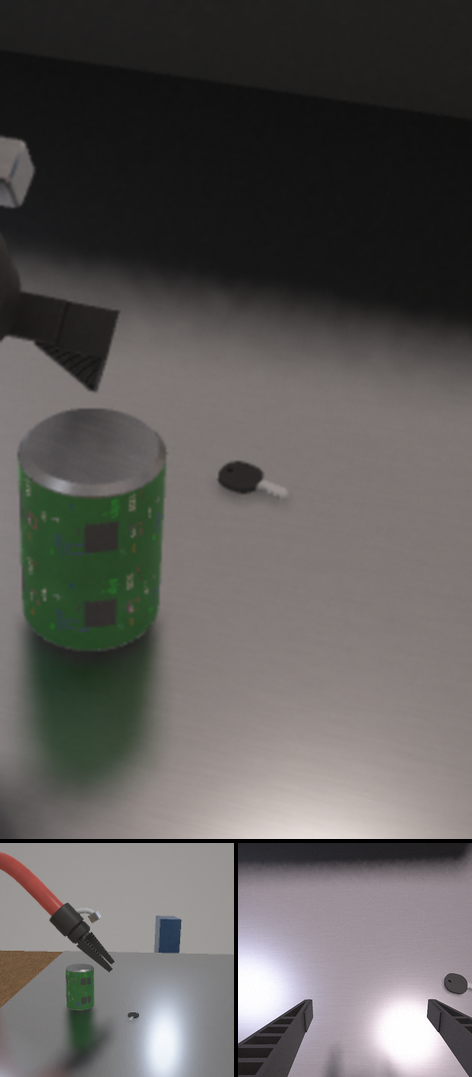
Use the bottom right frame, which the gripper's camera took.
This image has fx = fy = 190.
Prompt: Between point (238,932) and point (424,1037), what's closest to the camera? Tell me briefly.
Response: Closer: point (424,1037)

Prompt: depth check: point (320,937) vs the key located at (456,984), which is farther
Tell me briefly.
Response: point (320,937)

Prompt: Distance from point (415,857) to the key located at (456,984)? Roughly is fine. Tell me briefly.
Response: roughly 30 centimeters

